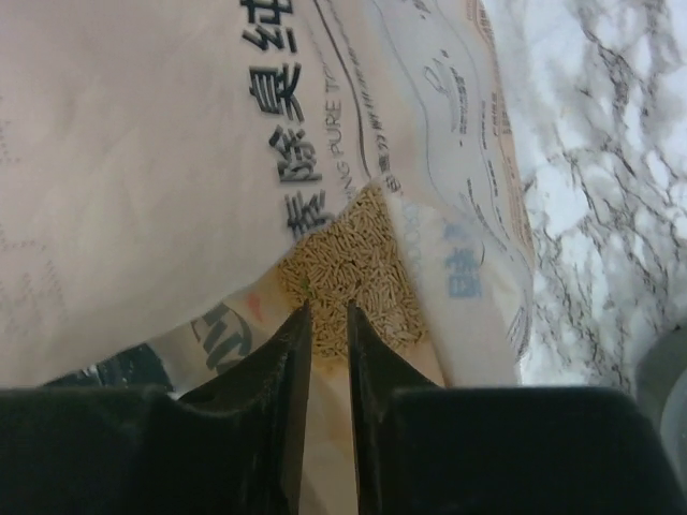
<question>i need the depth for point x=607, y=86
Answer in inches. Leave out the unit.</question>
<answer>9.8</answer>
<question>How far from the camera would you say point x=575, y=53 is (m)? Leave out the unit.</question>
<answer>0.251</answer>
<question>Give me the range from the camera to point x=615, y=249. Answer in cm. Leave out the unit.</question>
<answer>26.1</answer>
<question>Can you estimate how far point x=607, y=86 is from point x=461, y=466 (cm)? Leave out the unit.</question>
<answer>29.1</answer>
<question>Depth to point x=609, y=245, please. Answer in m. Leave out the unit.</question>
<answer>0.261</answer>
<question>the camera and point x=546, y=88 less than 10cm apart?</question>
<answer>No</answer>
